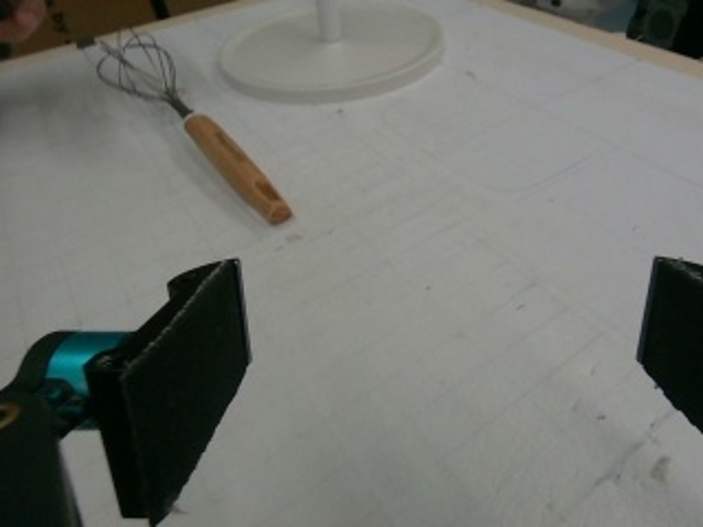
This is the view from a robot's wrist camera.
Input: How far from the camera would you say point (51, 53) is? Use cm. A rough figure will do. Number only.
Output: 53
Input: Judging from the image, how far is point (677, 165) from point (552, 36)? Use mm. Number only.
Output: 222
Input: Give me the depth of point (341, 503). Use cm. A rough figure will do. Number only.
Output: 17
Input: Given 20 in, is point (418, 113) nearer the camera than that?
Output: yes
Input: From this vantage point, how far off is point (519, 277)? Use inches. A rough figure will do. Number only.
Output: 9
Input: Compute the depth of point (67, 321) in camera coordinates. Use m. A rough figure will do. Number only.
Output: 0.25
